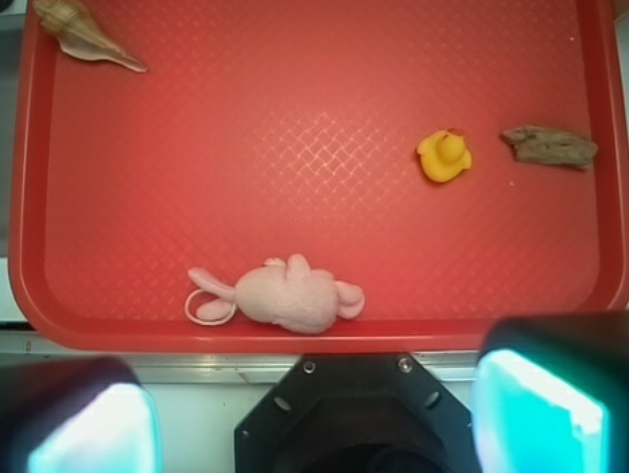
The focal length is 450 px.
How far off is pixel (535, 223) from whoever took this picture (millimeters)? 295 millimeters
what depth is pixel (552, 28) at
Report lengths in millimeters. 305 millimeters
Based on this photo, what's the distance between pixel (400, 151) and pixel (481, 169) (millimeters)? 56 millimeters
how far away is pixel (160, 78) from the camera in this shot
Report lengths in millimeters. 297 millimeters
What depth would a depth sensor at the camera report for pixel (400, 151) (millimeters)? 297 millimeters
